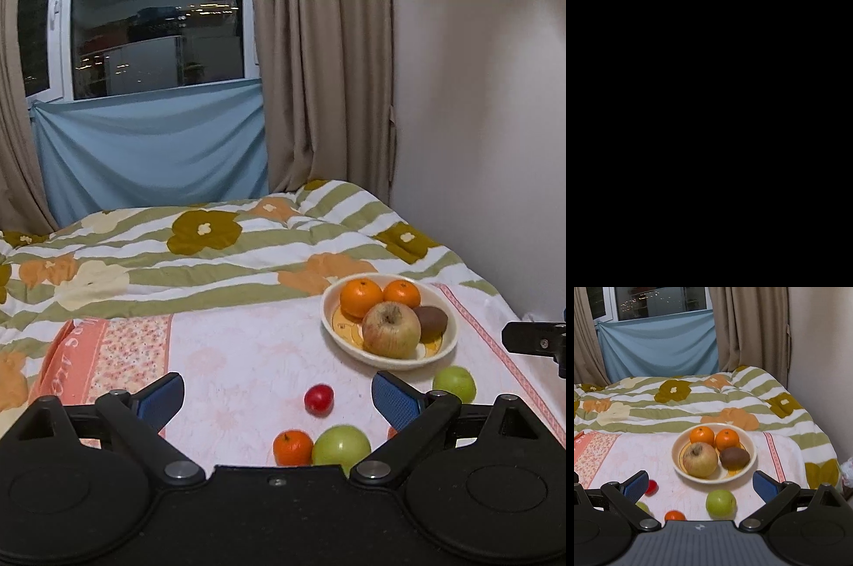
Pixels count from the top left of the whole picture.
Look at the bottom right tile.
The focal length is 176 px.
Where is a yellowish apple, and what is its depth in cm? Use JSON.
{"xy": [700, 460], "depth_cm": 33.0}
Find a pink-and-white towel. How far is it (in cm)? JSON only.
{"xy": [655, 456], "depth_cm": 44.0}
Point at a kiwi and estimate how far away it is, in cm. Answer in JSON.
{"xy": [735, 458], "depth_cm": 36.3}
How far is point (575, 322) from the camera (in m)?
1.053
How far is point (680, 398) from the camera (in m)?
1.025
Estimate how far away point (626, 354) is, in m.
1.486
